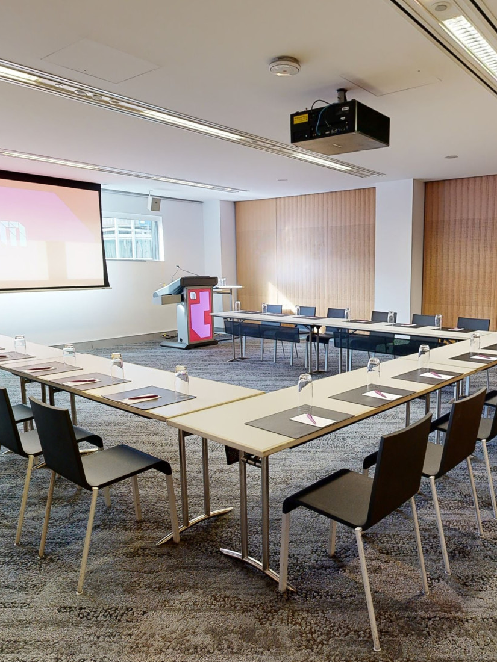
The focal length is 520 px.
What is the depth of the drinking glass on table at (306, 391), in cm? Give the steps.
Edges: (305, 373), (305, 412)
True span: about 23.2 cm
Apparent span = 412 - 373 = 39 px
Depth = focal length * true span / apparent span = 520 * 23.2 / 39 = 309.3 cm
